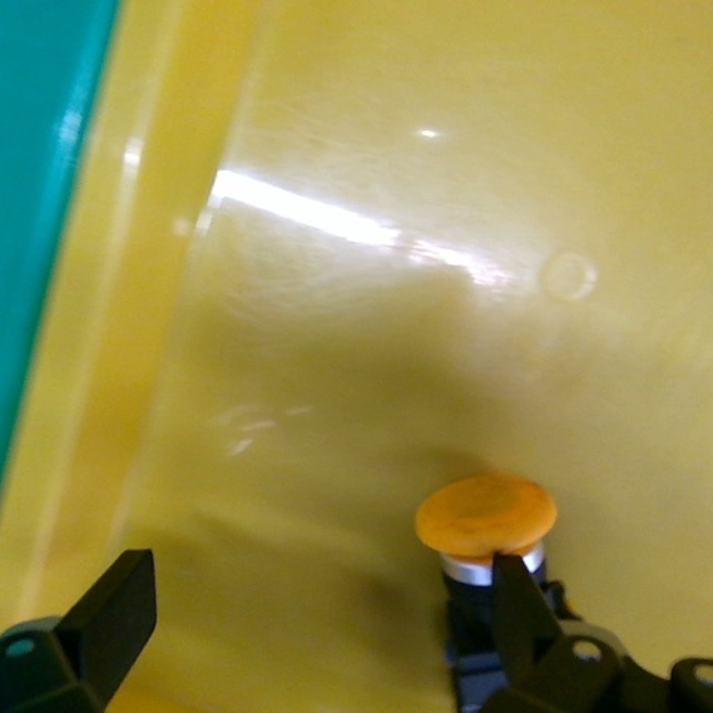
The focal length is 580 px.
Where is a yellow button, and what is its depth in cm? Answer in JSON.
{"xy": [489, 513], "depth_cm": 15.8}
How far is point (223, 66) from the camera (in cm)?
15.8
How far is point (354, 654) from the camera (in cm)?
18.8
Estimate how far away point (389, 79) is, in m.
0.17
